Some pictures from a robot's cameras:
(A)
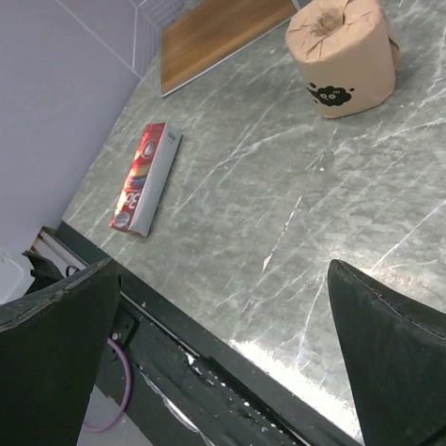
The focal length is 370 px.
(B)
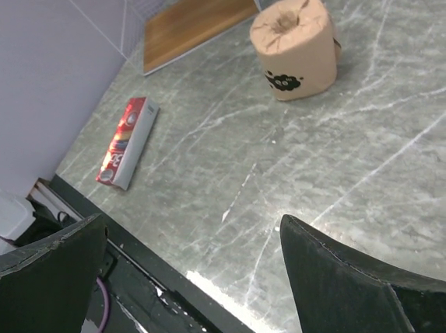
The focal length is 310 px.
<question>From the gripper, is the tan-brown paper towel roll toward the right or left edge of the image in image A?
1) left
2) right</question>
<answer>2)</answer>
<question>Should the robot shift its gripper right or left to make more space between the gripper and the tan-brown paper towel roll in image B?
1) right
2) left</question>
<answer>2)</answer>
